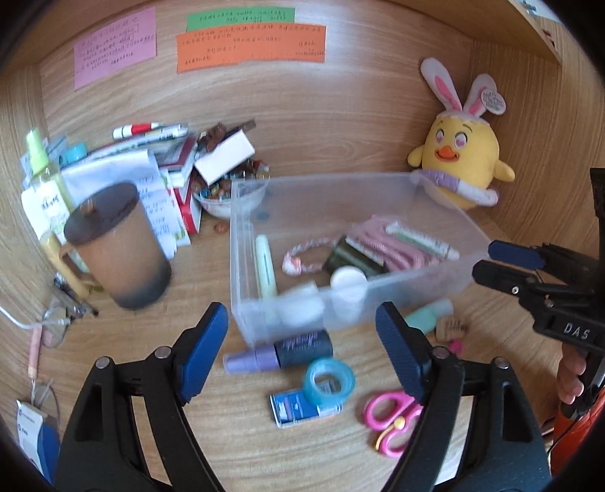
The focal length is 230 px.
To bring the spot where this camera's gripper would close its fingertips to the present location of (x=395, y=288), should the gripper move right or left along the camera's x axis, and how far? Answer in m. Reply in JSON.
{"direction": "right", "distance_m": 0.071}

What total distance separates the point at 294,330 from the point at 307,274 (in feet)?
0.271

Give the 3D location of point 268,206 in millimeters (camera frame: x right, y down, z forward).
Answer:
(-41, -47, 272)

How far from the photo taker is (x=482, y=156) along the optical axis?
26.1 centimetres

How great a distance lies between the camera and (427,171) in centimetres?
32.1

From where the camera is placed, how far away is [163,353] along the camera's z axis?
0.067 metres

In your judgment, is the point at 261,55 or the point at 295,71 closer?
the point at 261,55

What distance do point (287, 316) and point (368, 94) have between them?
349 millimetres

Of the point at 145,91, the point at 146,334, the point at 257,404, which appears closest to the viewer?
the point at 257,404

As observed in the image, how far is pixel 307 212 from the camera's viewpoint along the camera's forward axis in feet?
0.951

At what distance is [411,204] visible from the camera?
31.9 centimetres

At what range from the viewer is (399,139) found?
37.8 cm

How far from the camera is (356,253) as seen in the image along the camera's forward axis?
0.202 metres

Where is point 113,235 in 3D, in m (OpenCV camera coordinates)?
(-0.156, -0.008, 0.144)

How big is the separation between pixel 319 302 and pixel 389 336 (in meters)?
0.065

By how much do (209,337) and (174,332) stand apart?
14.4cm

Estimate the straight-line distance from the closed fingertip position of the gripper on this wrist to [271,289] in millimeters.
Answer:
89

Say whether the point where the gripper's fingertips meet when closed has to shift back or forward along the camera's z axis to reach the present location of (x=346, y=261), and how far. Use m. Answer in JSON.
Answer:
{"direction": "forward", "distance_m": 0.071}

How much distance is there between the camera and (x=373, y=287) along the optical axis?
152mm

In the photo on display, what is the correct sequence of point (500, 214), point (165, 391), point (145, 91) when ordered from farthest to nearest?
1. point (500, 214)
2. point (145, 91)
3. point (165, 391)

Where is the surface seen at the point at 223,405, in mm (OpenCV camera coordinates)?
(-64, 128, 147)

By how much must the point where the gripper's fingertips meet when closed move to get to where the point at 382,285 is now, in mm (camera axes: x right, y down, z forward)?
(56, -7, 24)

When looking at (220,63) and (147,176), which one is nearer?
(147,176)

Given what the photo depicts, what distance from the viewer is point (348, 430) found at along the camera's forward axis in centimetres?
13.5

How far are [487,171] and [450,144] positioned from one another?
76mm

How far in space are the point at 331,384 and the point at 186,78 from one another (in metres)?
0.386

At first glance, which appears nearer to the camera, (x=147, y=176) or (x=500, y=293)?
(x=147, y=176)
